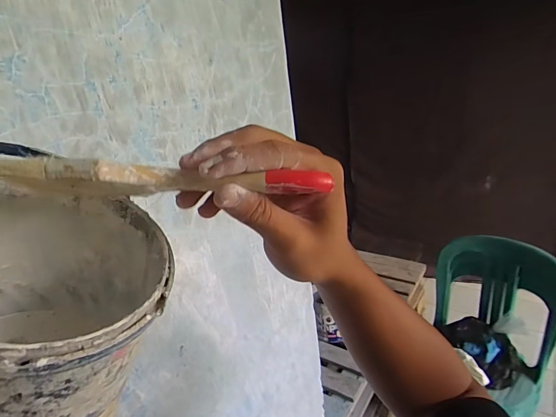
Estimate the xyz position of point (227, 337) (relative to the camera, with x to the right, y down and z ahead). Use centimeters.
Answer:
(-9.1, 23.0, 62.8)

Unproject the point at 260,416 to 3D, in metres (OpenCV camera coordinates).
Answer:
(-0.037, 0.434, 0.738)

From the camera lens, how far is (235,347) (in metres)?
0.647

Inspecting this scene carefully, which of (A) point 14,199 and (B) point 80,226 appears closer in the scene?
(A) point 14,199

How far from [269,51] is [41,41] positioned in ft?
1.214

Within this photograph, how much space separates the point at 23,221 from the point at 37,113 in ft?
0.462

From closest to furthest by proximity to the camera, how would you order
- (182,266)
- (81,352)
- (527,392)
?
(81,352)
(182,266)
(527,392)

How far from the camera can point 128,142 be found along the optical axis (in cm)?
43.4

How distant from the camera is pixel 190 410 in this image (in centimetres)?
58.0

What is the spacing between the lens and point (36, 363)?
0.530 feet

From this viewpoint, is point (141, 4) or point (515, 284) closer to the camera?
point (141, 4)

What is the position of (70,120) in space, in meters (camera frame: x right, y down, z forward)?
(-0.225, -0.095, 0.377)

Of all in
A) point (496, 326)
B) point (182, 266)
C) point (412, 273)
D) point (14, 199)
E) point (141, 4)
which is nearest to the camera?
point (14, 199)

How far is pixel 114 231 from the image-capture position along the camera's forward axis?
293 millimetres

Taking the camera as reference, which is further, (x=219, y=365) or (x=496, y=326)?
(x=496, y=326)

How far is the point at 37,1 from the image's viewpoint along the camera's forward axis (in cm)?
33.9

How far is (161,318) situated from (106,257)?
9.17 inches

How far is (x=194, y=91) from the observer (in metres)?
0.509

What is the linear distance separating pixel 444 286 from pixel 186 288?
1.262 m

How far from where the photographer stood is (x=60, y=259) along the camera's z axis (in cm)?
30.9

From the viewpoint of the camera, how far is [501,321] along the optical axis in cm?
141.3

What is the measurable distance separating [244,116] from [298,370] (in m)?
0.602

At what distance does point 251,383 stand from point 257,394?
3.9 centimetres
